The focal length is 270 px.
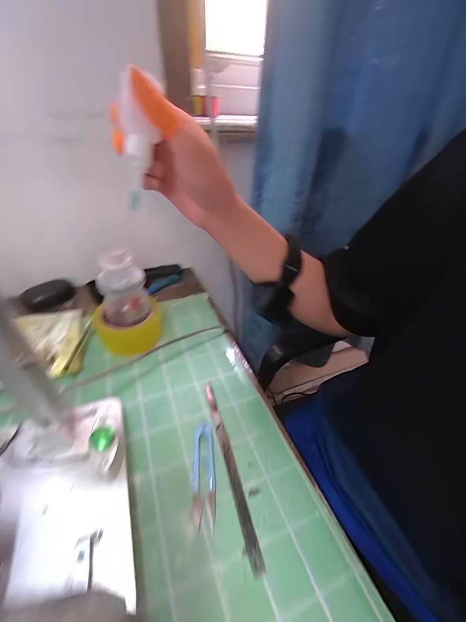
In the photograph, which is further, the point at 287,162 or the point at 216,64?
the point at 216,64

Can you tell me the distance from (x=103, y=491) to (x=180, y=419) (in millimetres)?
108

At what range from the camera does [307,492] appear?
286 millimetres

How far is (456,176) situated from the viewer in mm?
241

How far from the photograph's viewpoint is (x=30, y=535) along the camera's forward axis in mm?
233

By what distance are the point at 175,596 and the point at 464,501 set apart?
0.311m

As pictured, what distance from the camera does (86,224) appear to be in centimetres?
50.3

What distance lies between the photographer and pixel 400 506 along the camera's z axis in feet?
0.997

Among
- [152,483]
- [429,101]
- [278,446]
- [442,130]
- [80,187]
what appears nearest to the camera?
[152,483]

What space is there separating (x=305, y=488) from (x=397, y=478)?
0.413 ft

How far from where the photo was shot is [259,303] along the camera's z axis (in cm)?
30.8

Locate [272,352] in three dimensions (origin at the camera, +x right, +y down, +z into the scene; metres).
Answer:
(0.076, 0.079, 0.508)

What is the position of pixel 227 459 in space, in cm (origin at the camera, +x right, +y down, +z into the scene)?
(-0.6, 16.9, 30.3)

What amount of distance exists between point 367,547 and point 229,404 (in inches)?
8.89

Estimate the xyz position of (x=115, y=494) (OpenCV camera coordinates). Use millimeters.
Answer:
(-116, 181, 263)

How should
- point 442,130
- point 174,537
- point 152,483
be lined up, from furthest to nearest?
point 442,130 → point 152,483 → point 174,537

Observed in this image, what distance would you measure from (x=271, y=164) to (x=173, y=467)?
0.493 meters

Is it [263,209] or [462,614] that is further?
[263,209]

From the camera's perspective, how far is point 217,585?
230 mm

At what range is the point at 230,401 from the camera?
1.189ft

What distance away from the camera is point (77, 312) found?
0.474 metres

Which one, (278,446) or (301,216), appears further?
(301,216)

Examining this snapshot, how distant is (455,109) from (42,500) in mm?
1005
